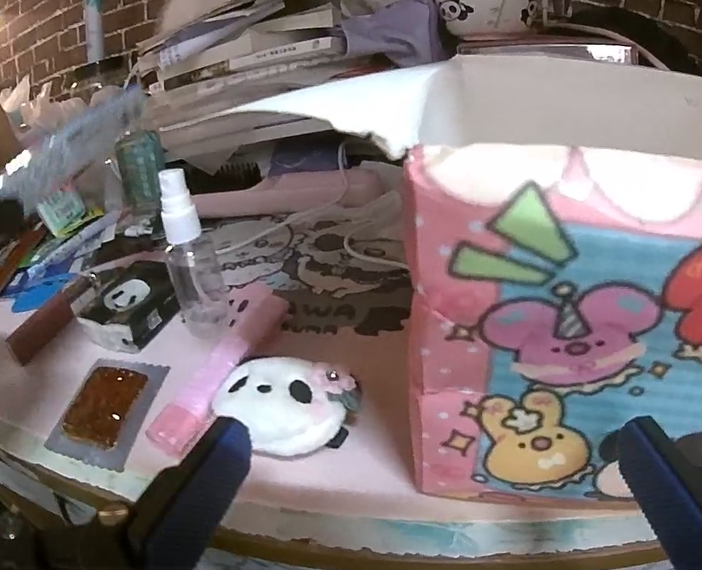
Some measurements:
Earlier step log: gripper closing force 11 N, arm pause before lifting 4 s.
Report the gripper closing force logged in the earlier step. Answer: 11 N
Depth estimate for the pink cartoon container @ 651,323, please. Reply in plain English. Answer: The depth at the pink cartoon container @ 651,323 is 0.081 m.
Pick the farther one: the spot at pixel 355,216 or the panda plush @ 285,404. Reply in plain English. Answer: When the spot at pixel 355,216 and the panda plush @ 285,404 are compared by camera distance, the farther is the spot at pixel 355,216.
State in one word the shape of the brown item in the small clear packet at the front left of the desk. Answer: Rectangular
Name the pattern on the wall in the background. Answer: A brick pattern
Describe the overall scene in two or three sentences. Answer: A cluttered desk is seen between two dark gripper fingers, with an open, colorful cartoon box on the right. Several small items, including a clear spray bottle and a plush item, sit on the left side of the desk. Stacked books and papers fill the back, in front of a brick-patterned wall.
